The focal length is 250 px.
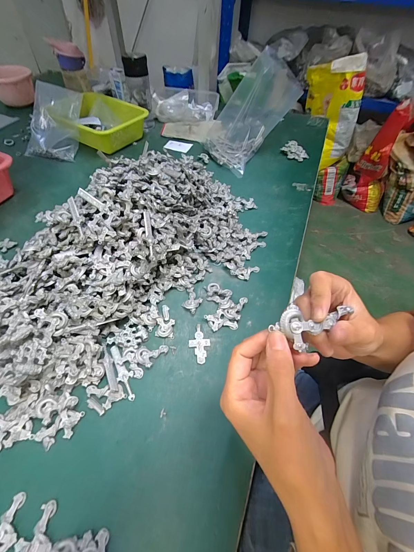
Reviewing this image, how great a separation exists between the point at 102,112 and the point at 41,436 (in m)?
0.895

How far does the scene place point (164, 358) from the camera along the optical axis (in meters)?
0.356

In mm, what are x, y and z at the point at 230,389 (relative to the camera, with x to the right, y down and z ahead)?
(18, 85, 190)

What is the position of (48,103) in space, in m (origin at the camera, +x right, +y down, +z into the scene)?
(-0.425, -0.463, 0.682)

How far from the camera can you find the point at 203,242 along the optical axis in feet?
1.507

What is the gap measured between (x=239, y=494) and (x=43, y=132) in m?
0.886

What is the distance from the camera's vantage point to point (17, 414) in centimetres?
30.0

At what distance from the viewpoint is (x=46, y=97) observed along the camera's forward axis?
2.240 ft

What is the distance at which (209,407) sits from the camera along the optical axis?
0.321 metres

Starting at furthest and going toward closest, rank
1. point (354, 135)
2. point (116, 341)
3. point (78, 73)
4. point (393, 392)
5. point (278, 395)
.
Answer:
1. point (354, 135)
2. point (78, 73)
3. point (116, 341)
4. point (393, 392)
5. point (278, 395)

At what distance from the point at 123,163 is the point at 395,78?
6.474ft

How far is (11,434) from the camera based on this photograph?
290 millimetres

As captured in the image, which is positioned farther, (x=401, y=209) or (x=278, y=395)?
(x=401, y=209)

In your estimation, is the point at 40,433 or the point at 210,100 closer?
the point at 40,433

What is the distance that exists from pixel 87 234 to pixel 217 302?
22.3 centimetres

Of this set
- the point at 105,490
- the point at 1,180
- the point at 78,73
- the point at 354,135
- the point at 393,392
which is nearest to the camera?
the point at 393,392

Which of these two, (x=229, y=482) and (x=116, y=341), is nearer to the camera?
(x=229, y=482)

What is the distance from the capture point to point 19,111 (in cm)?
91.8

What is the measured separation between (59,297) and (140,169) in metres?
0.240

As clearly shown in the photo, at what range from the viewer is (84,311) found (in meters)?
0.339

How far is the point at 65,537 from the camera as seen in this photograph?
0.243 metres

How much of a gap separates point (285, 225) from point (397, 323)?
0.284 metres

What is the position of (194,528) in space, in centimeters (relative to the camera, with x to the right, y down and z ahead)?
(-1.2, 25.4, 25.5)
